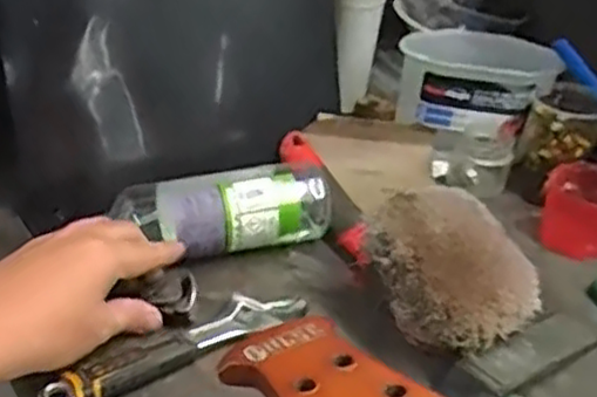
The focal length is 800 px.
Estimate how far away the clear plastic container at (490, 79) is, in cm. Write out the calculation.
Endpoints: (402, 63), (564, 71)
True size: about 15.2 cm
Size in the image = sqrt((564 - 402)^2 + (71 - 63)^2) = 162 px
Depth = focal length * true size / size in the image = 800 * 15.2 / 162 = 75.1 cm
